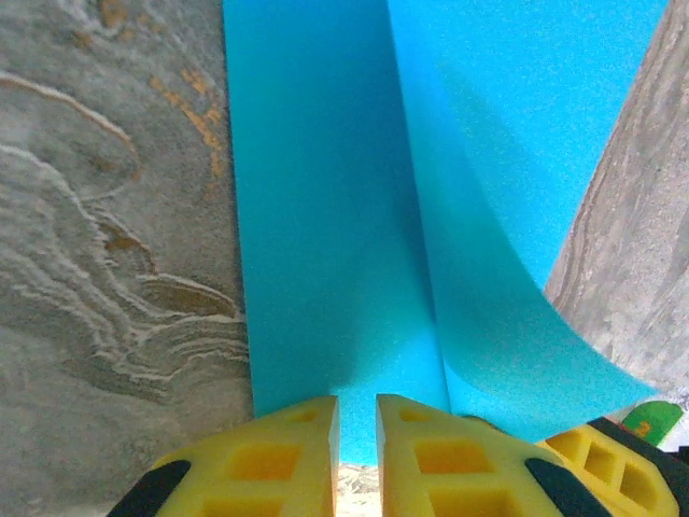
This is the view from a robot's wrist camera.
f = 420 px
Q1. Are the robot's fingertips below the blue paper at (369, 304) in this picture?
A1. yes

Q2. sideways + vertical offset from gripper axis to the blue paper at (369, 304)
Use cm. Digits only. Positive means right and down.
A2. (0.3, -2.5)

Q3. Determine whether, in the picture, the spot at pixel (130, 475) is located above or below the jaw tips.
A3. below

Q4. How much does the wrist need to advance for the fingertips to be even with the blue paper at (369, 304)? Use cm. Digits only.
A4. 0.6

